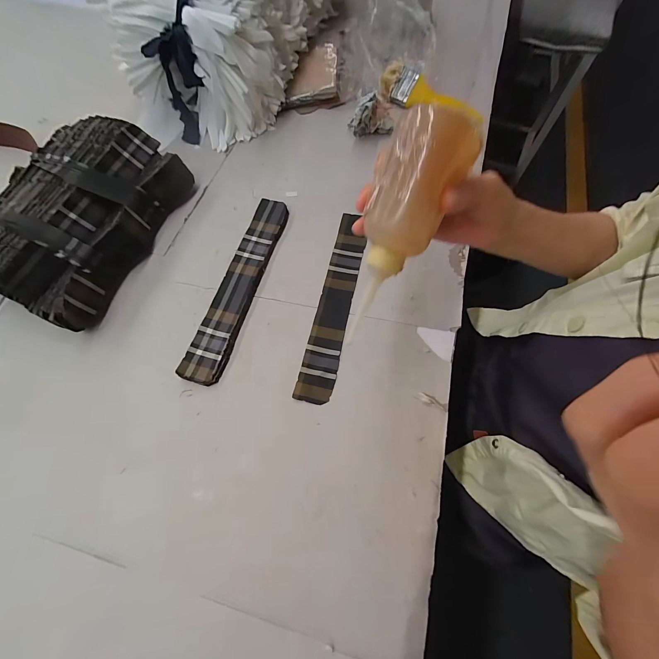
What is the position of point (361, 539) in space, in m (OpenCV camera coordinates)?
(0.030, 0.194, 0.281)

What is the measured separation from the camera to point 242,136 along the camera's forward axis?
19.48 inches

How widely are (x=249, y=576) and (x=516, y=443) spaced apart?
0.297 m

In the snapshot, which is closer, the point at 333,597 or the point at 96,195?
the point at 333,597

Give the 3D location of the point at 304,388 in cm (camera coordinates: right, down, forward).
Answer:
(-2.8, 6.4, 33.3)

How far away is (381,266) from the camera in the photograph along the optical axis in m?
0.245

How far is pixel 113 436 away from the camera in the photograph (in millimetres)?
329

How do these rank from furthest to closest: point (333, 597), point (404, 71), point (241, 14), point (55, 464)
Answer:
point (404, 71) → point (241, 14) → point (55, 464) → point (333, 597)

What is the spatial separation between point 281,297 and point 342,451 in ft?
0.638

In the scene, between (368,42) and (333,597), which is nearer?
(333,597)

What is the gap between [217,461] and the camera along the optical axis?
31.4cm

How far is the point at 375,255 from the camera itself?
24.3 cm

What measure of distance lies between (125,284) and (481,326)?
53.0cm

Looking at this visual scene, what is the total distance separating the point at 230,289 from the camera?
37.9cm

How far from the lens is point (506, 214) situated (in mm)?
279

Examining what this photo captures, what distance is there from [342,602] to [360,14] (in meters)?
0.877

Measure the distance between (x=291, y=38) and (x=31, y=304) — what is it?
21.22 inches

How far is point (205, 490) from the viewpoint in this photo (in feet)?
1.006

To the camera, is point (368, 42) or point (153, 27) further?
point (368, 42)

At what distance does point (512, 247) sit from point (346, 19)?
0.561 meters

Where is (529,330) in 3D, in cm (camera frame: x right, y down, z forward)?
(21.9, 0.1, 33.3)

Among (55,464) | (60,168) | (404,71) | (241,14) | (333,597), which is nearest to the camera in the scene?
(333,597)

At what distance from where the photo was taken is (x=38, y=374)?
354mm
